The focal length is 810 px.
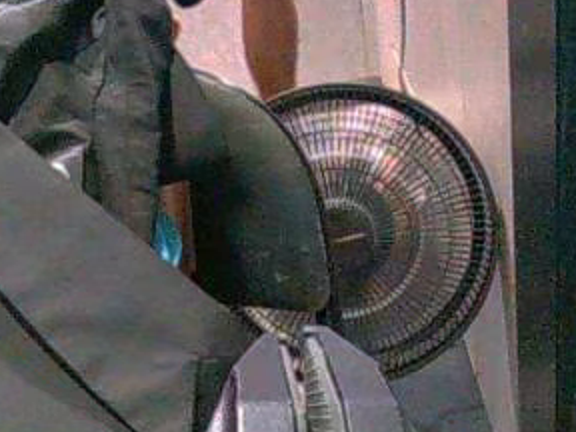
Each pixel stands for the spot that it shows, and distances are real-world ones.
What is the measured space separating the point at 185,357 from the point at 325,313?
36.0 centimetres

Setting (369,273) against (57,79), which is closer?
(57,79)

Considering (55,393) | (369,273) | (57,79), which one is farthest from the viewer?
(369,273)

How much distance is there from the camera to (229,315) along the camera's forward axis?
31.8cm

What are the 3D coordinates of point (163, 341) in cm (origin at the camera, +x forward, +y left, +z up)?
(29.8, 4.7, -4.7)

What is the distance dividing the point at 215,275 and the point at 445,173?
333 millimetres

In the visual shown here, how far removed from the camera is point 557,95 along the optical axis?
34.5cm

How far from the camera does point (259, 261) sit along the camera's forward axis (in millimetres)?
633

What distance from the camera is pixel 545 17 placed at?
345 millimetres

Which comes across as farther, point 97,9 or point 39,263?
point 97,9

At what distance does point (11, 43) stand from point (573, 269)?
0.926 ft

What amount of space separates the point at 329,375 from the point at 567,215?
0.983ft

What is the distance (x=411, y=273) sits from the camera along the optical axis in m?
0.895

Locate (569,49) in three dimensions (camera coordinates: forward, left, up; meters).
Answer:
(0.333, -0.110, 0.066)

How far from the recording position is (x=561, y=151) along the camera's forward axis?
35.6 cm

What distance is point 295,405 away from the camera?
0.089 metres

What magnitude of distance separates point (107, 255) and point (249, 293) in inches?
13.28

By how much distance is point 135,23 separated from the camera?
423 millimetres

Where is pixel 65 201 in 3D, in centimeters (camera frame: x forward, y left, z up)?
(31.7, 8.9, 0.6)

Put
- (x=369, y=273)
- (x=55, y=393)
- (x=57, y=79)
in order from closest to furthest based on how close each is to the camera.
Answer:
(x=55, y=393) → (x=57, y=79) → (x=369, y=273)

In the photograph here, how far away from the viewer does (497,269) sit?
34.13 inches
